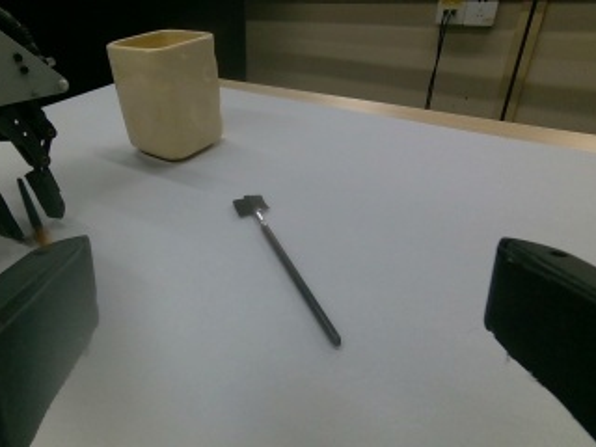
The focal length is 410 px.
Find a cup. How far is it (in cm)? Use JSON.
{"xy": [164, 64], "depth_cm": 35.5}
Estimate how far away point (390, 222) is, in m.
0.301
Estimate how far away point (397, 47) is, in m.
1.411
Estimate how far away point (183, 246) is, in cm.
29.6
